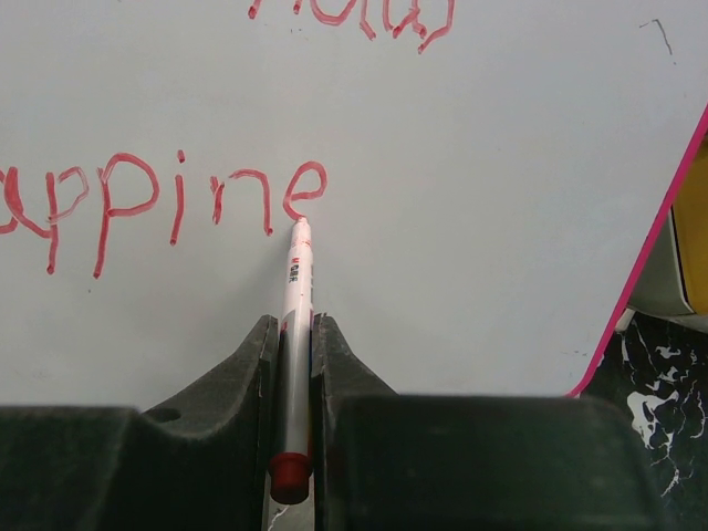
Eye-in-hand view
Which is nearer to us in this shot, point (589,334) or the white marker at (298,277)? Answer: the white marker at (298,277)
